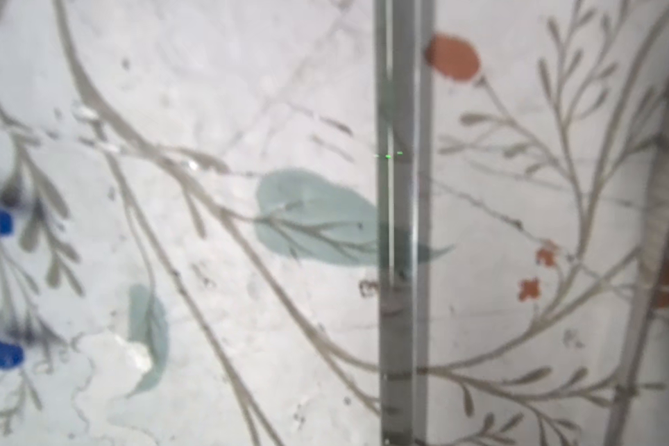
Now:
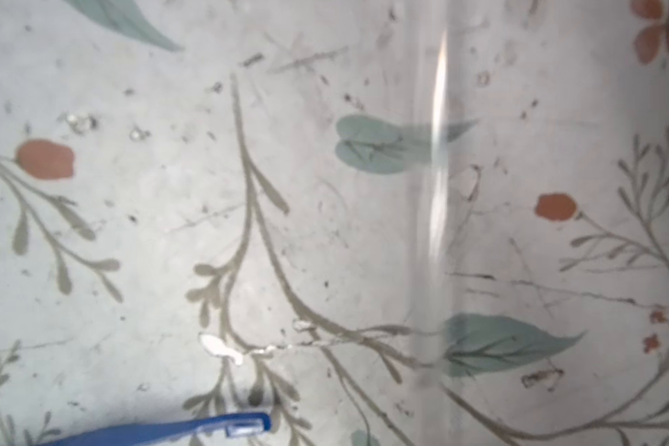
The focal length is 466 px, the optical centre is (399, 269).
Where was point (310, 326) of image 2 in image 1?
[95, 118]
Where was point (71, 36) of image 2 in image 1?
out of view
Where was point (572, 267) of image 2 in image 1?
[455, 152]
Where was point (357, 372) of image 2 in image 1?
[149, 203]
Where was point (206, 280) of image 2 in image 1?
out of view
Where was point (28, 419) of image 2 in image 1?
out of view
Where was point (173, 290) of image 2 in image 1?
out of view
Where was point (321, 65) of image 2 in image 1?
out of view
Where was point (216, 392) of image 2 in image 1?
out of view
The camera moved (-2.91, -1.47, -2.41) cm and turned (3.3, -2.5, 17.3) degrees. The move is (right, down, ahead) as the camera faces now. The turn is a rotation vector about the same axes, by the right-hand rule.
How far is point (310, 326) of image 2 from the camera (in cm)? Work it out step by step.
Match in image 1: (95, 118)
Lens distortion: small, but non-square pixels can throw off triangulation
Depth by eye ≈ 10.0 cm
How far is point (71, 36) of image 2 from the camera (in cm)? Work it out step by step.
Match in image 1: out of view, so can't triangulate
Depth by eye ≈ 8.4 cm
